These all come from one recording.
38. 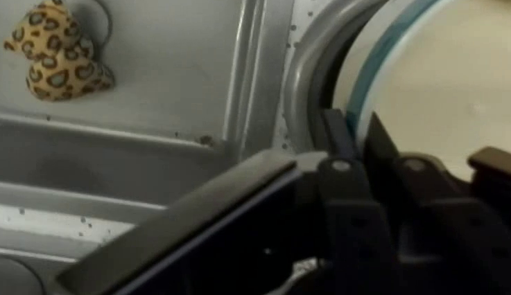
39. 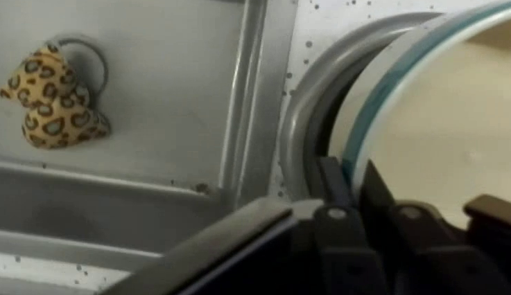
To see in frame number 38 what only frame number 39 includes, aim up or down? Up
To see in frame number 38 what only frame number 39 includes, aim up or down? Up
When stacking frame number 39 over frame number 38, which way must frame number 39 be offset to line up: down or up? Up
